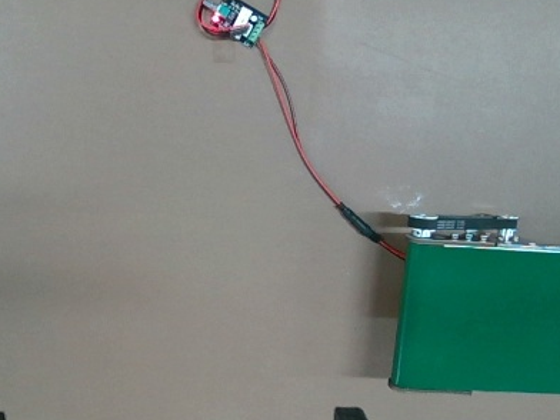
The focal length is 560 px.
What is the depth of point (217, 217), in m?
0.590
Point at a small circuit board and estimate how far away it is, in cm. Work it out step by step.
Position in the image: (235, 15)
Endpoints: (217, 7), (261, 33)
Size in pixels = √((261 - 217)² + (33 - 7)²) = 51 px
Actual size ≈ 5.1 cm
Distance from the camera = focal length · actual size / size in pixels = 560 · 5.1 / 51 = 56.0 cm
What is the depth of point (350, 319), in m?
0.613
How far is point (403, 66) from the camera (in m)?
0.567
